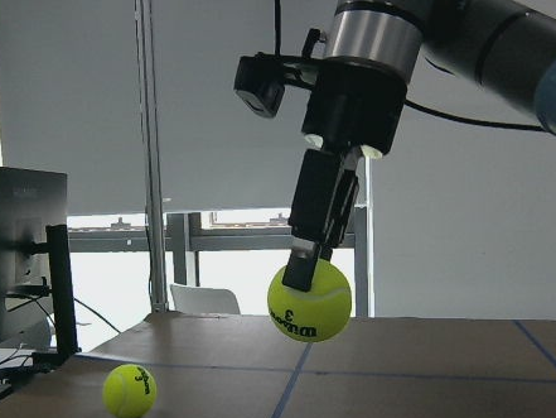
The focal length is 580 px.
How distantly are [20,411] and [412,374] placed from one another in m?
0.57

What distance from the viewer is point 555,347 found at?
1018 millimetres

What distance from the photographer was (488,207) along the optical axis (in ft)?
7.72

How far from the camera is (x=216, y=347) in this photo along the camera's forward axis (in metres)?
1.05

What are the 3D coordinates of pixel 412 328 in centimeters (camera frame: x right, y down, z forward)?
(26.7, 23.8, 116.4)

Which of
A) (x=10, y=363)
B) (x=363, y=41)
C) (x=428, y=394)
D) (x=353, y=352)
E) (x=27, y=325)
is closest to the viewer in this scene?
(x=363, y=41)

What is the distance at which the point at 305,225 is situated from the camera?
1.332ft

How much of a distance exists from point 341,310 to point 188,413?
1.271ft

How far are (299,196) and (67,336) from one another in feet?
2.77

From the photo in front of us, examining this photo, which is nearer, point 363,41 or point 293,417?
point 363,41

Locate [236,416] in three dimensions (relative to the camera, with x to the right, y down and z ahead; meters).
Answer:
(-0.053, 0.264, 0.730)

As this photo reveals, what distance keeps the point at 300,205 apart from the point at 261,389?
0.49 metres

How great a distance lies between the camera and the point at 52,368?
1.14m

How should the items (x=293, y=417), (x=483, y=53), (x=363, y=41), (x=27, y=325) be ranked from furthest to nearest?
(x=27, y=325)
(x=293, y=417)
(x=483, y=53)
(x=363, y=41)

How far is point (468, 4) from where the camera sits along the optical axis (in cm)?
47.6

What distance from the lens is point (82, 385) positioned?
2.795ft

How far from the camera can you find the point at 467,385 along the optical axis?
836 mm

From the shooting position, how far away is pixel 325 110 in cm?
44.2

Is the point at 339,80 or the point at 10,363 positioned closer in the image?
the point at 339,80

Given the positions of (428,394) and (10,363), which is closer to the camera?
(428,394)

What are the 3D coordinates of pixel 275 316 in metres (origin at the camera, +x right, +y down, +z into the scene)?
(-0.002, 0.083, 0.451)

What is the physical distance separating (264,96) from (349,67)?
0.252 ft

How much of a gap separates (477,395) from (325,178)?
53.3cm
